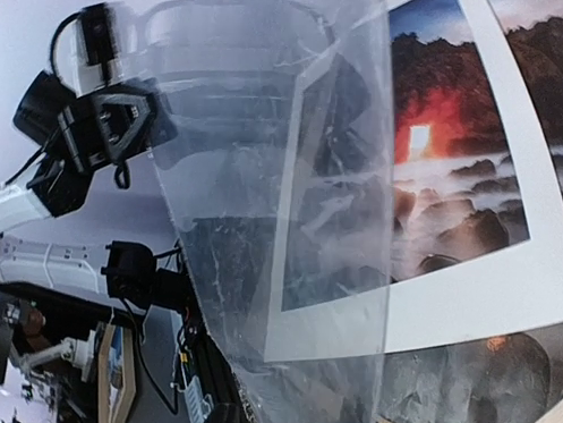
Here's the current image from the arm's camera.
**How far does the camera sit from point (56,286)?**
531 mm

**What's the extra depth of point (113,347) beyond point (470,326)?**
785 mm

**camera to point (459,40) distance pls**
291 mm

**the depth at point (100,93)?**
295 mm

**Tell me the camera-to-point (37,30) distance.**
544 mm

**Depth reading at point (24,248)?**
508 mm

